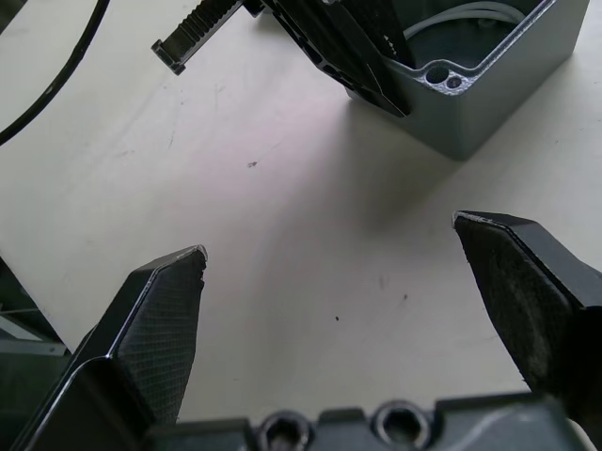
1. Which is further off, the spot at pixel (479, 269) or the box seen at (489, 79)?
Looks like the box seen at (489, 79).
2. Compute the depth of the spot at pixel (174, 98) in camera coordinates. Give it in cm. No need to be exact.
It's about 26 centimeters away.
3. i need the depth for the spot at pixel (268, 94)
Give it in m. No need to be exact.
Looks like 0.22 meters.
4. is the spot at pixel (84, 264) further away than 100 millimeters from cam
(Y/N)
Y
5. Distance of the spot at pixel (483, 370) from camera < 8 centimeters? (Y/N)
N
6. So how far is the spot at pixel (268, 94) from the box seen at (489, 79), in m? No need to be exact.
0.13 meters
